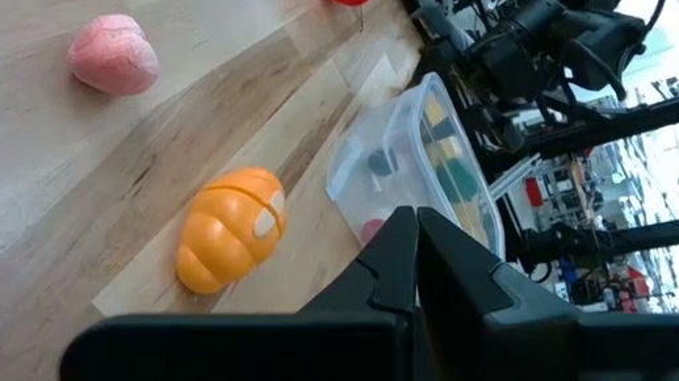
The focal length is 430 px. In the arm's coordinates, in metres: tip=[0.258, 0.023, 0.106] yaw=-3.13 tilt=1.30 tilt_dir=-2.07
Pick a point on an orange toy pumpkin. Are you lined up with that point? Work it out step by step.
Orange toy pumpkin: pixel (233, 229)
Where the gripper would land if it went straight down: (117, 304)
Offset right in the picture ≈ 0.024 m
Offset up in the picture ≈ 0.037 m
Picture right, in the arm's axes = (cos(yaw), sin(yaw)) = (cos(-3.13), sin(-3.13)) = (-1.000, -0.012)
Picture up, in the arm's axes = (-sin(yaw), cos(yaw)) = (0.012, -1.000)
Move = offset right × picture right + offset up × picture up = 0.024 × (-1.000, -0.012) + 0.037 × (0.012, -1.000) = (-0.024, -0.037) m
New position = tip + move = (0.258, 0.023) + (-0.024, -0.037) = (0.234, -0.014) m
Length of the move = √((-0.024)² + (-0.037)²) = 0.044 m
Lined up (within 0.02 m)? 0.044 ≥ 0.02, so no
